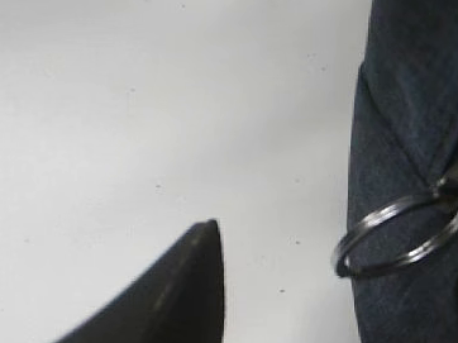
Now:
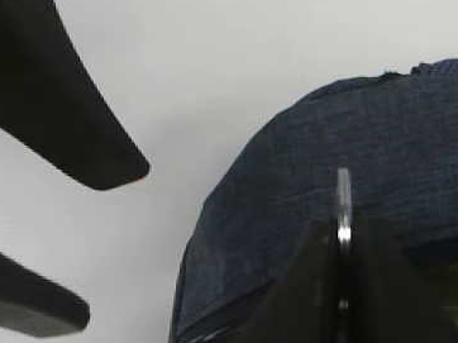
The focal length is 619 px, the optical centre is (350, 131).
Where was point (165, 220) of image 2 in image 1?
[292, 99]
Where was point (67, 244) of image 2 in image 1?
[178, 137]
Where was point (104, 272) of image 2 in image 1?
[228, 165]
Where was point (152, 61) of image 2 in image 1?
out of view
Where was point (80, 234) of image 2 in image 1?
[192, 125]
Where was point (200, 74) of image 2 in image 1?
out of view
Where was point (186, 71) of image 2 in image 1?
out of view
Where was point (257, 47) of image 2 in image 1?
out of view
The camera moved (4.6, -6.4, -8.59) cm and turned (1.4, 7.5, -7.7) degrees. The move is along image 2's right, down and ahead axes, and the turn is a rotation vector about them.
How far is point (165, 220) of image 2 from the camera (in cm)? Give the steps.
Match in image 1: (292, 99)
Lens distortion: small
Without the rotation = (292, 99) rotated by (-1.4, -7.5, 7.7) degrees = (213, 100)
Shift in y = 100 - 220 = -120 px
Pixels from centre = 100 - 131 = -31 px
Depth = (focal length × move down - pixels from centre × move ahead) / shift = (619 × (-6.4) - (-31) × (-8.59)) / (-120) = (-3961.6 - 266.29) / (-120) = -4227.89 / (-120) = 35.2 cm
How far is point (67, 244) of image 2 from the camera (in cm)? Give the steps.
Match in image 1: (178, 137)
Lens distortion: small
Without the rotation = (178, 137) rotated by (-1.4, -7.5, 7.7) degrees = (87, 123)
Shift in y = 123 - 244 = -121 px
Pixels from centre = 123 - 131 = -8 px
Depth = (focal length × move down - pixels from centre × move ahead) / shift = (619 × (-6.4) - (-8) × (-8.59)) / (-121) = (-3961.6 - 68.72) / (-121) = -4030.32 / (-121) = 33.3 cm
